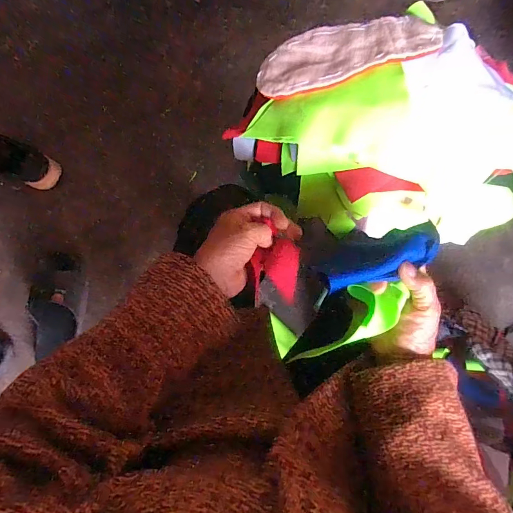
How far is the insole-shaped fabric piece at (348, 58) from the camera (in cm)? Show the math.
Edge pixels: (255, 88), (440, 27)
Actual size ≈ 22.5 cm
Size in the image = √((440 − 255)² + (88 − 27)²) = 195 px
Focal length ≈ 370 px
Depth = focal length × actual size ÷ size in the image = 370 × 22.5 ÷ 195 = 42.7 cm
